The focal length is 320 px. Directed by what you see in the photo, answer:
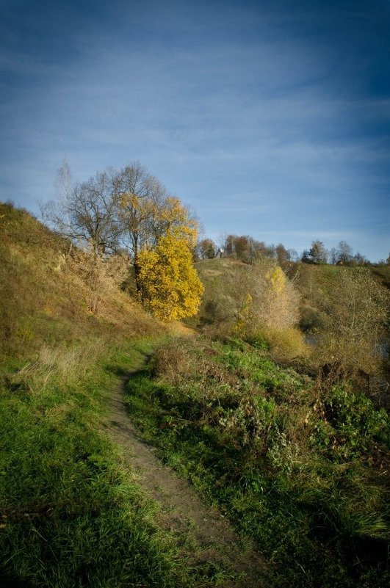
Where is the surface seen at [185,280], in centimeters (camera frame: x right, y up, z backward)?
(-97, 135, -3259)

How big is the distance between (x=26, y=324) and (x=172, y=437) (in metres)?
10.0

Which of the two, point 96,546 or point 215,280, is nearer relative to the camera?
point 96,546

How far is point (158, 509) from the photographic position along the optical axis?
16.6ft

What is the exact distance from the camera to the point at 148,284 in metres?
32.7

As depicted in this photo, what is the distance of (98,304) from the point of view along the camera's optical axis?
2428cm

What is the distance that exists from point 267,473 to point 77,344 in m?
11.8

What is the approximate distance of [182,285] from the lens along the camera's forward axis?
106 feet

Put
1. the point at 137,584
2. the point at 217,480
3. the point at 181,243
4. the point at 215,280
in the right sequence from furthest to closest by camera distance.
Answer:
the point at 215,280
the point at 181,243
the point at 217,480
the point at 137,584

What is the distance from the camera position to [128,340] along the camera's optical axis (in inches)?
799

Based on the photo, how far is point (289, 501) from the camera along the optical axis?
532 centimetres

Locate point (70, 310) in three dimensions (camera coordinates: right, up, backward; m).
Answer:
(-7.78, -1.06, -20.02)

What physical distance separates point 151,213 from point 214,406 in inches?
1203

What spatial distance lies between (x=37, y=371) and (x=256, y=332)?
57.8 feet

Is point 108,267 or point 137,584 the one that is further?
point 108,267

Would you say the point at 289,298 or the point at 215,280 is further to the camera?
the point at 215,280

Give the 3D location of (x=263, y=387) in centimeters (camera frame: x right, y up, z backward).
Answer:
(219, -299, -1023)

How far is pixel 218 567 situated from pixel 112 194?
35.0m

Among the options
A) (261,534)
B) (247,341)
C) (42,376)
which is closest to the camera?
(261,534)

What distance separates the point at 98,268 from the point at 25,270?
18.9 ft

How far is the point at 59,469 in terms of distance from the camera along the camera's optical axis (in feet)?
17.9

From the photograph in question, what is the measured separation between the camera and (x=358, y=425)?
782 cm

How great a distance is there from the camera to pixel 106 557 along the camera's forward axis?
390 centimetres
